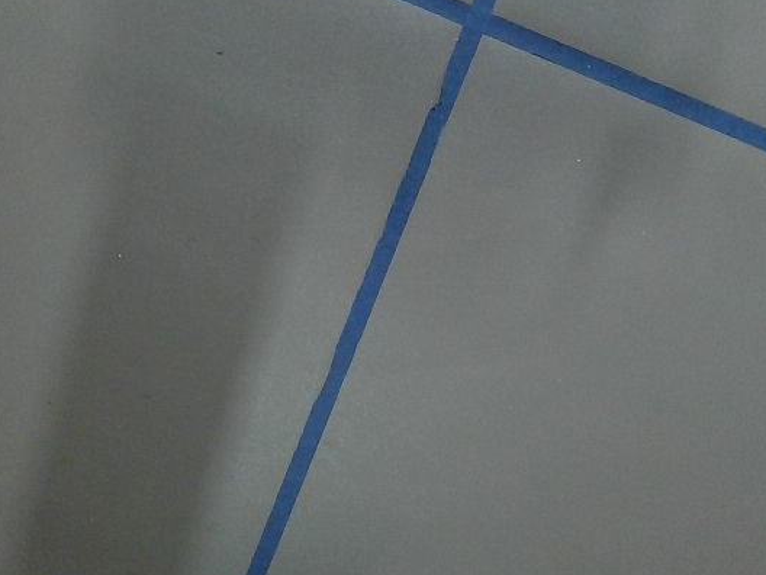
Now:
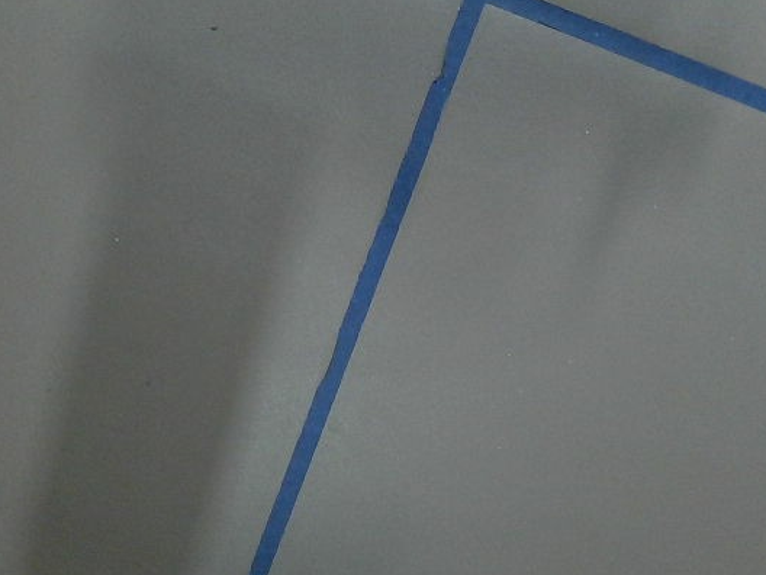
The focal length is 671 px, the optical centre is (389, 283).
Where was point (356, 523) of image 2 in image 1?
[349, 535]
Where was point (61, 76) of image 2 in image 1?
[68, 94]
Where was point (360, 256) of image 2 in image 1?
[358, 275]
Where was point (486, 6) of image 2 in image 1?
[484, 37]
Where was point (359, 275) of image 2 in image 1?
[356, 293]
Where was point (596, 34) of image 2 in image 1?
[589, 66]
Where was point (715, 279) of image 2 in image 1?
[699, 302]
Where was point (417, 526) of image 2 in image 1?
[408, 538]
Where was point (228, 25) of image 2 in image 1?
[233, 49]
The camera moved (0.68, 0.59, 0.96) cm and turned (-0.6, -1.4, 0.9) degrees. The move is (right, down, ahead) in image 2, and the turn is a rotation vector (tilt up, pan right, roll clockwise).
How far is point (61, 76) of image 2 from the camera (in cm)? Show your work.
Match in image 1: (68, 94)
Lens distortion: small
Without the rotation = (68, 94) rotated by (0.6, 1.4, -0.9) degrees = (84, 93)
Parallax in x = 84 - 61 = 23 px
Pixels from centre = 84 - 389 = -305 px
Depth = (focal length * move right - pixels from centre * move ahead) / parallax = (671 * 0.68 - (-305) * 0.96) / 23 = (456.28 - (-292.8)) / 23 = 749.08 / 23 = 32.6 cm
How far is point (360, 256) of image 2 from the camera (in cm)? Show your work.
Match in image 1: (358, 275)
Lens distortion: small
Without the rotation = (358, 275) rotated by (0.6, 1.4, -0.9) degrees = (374, 268)
Parallax in x = 374 - 360 = 14 px
Pixels from centre = 374 - 389 = -15 px
Depth = (focal length * move right - pixels from centre * move ahead) / parallax = (671 * 0.68 - (-15) * 0.96) / 14 = (456.28 - (-14.4)) / 14 = 470.68 / 14 = 33.6 cm
